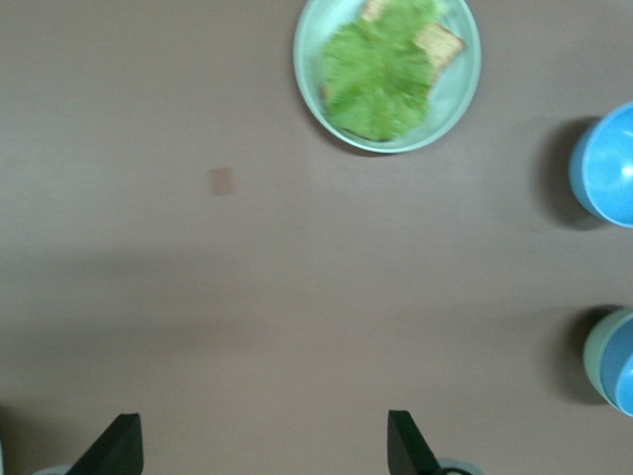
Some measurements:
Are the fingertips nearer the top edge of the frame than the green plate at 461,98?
no

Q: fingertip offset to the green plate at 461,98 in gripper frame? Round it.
19 cm to the right, 22 cm up and 31 cm forward

